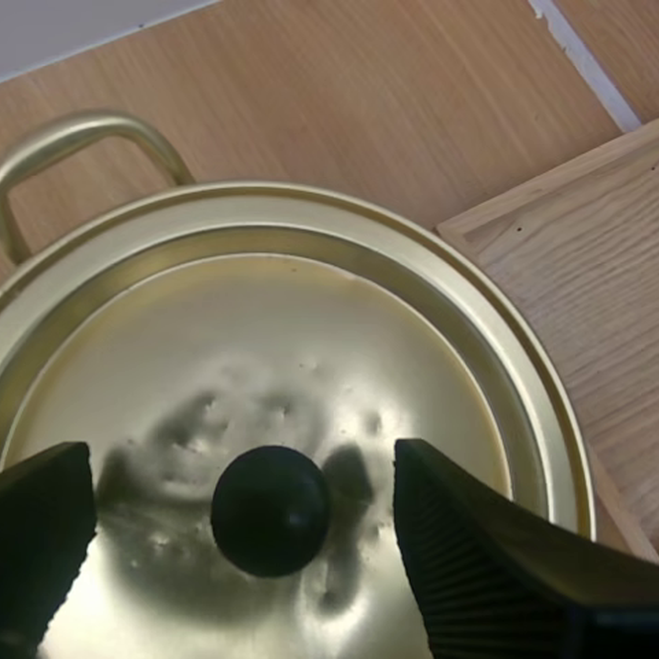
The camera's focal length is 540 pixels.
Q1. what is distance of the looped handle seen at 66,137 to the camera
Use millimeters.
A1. 130 millimeters

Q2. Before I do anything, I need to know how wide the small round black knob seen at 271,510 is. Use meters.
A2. 0.024 meters

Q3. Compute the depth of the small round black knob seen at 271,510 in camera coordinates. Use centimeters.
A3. 10.5 centimeters

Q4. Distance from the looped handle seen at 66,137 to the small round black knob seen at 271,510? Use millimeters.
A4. 100 millimeters

